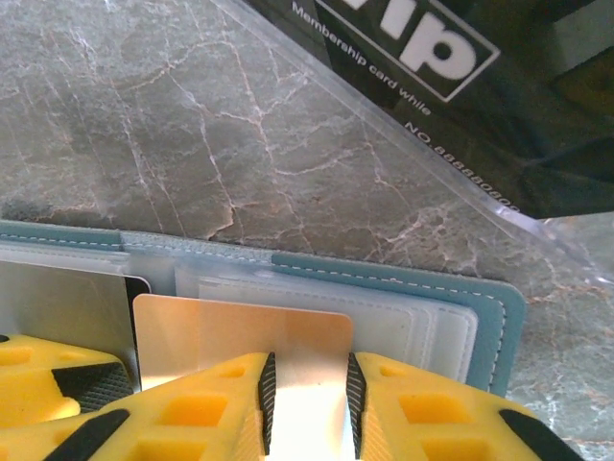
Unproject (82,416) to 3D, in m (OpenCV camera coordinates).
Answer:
(-0.045, 0.037, 0.073)

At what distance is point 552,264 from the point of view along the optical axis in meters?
0.08

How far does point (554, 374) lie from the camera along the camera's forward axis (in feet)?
0.28

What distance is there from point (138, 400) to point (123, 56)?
2.98 inches

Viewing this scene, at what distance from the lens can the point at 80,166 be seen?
0.331 ft

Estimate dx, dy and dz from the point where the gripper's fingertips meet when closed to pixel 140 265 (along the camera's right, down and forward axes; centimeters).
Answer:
(-4.4, -2.5, 0.2)

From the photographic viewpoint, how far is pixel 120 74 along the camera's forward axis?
0.09m

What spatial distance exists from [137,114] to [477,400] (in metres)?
0.10

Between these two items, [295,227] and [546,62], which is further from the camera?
[295,227]

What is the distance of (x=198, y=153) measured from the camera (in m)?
0.09

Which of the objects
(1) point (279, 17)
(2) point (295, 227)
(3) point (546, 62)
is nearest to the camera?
(3) point (546, 62)

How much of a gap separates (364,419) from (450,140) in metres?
0.06

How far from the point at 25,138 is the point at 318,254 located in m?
0.09

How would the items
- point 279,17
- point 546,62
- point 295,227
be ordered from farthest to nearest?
point 295,227, point 279,17, point 546,62

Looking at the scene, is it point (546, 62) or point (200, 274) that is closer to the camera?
point (546, 62)

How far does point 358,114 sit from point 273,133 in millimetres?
19

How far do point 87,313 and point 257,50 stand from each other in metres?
0.08

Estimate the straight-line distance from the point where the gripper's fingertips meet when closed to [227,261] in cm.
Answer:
3.4

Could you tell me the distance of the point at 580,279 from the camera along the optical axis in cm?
7.9

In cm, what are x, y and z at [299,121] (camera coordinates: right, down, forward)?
(-0.2, -2.3, 8.3)

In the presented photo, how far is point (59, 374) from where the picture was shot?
9.4 centimetres

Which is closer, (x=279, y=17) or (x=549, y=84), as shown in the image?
(x=549, y=84)

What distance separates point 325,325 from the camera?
89 mm

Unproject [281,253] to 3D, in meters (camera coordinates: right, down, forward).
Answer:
(-0.007, 0.006, 0.093)

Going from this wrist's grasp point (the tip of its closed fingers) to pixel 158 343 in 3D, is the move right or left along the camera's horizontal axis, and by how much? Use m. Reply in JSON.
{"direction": "left", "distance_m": 0.040}

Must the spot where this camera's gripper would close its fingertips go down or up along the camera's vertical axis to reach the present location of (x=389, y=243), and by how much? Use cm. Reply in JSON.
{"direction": "up", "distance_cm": 3.1}

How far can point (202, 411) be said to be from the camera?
72 millimetres
